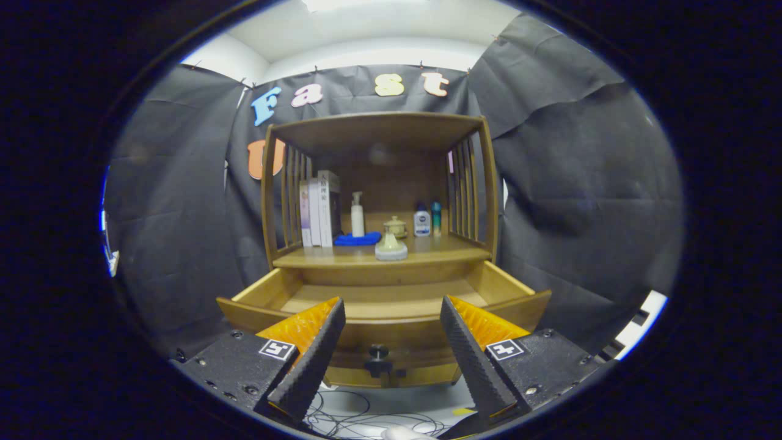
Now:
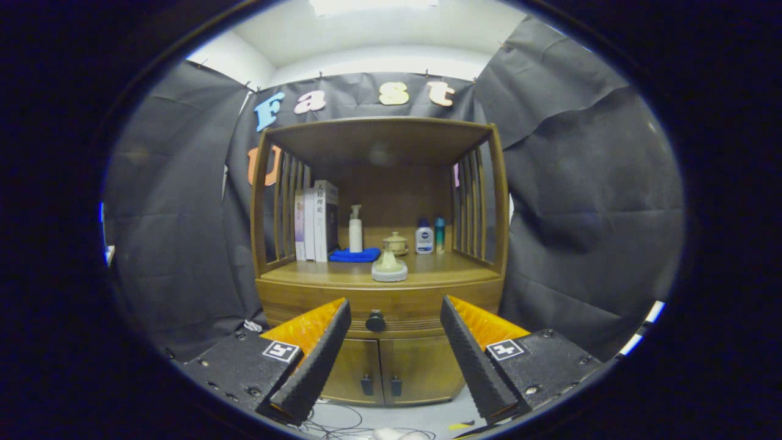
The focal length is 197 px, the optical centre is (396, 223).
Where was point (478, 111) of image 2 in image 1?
[472, 100]
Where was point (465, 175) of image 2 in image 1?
[459, 163]
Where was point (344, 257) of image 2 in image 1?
[347, 241]
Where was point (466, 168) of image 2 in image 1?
[459, 156]
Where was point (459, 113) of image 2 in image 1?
[454, 102]
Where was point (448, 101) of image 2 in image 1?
[443, 91]
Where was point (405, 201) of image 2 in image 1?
[400, 189]
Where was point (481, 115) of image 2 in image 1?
[475, 104]
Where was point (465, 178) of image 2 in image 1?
[459, 165]
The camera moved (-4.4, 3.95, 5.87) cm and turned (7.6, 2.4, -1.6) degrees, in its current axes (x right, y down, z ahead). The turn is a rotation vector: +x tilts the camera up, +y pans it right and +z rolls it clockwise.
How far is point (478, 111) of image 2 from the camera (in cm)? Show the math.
In image 1: (472, 100)
Lens distortion: too large to triangulate
Estimated depth ≈ 96.3 cm
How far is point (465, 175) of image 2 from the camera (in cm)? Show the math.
In image 1: (459, 163)
Lens distortion: too large to triangulate
Estimated depth ≈ 64.1 cm
